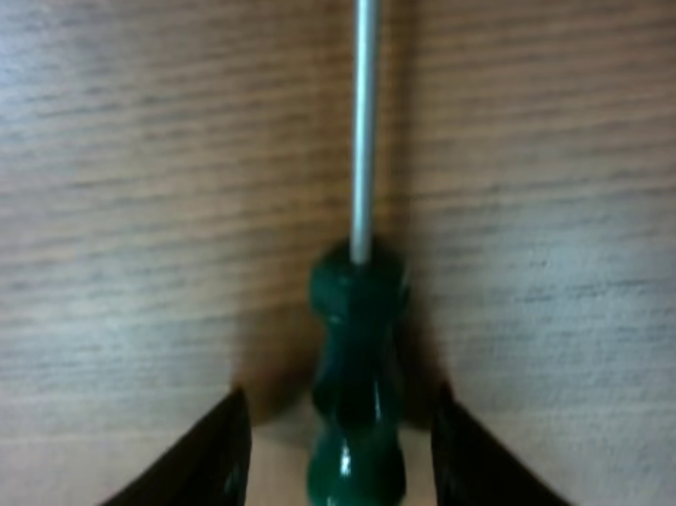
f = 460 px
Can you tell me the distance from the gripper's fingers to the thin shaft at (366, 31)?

Estimated at 7.2 centimeters.

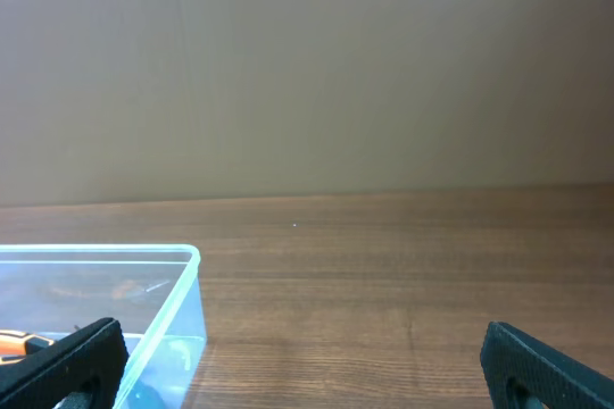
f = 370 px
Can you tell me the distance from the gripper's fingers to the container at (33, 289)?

Estimated at 36.1 centimeters.

